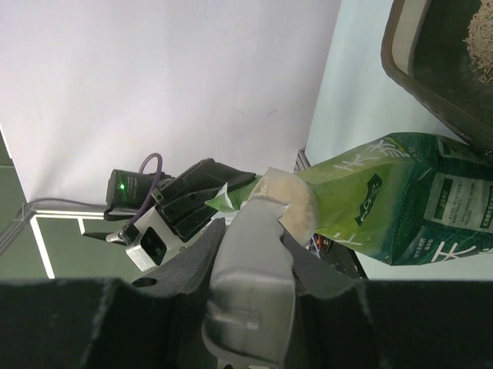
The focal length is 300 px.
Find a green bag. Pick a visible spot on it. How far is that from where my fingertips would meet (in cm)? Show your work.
Where the fingertips would meet: at (247, 220), depth ≈ 14.9 cm
Green bag: at (404, 199), depth ≈ 26.6 cm
Forward = object depth − fingertip depth = 26.6 − 14.9 = 11.7 cm
Right of the fingertips ≈ 13.9 cm
Down from the fingertips ≈ -0.5 cm
Distance = √(forward² + right² + down²) = √(11.7² + 13.9² + (-0.5)²) = 18.2 cm
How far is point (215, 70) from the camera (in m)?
0.87
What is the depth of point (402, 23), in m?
0.33
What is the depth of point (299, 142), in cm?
101.3
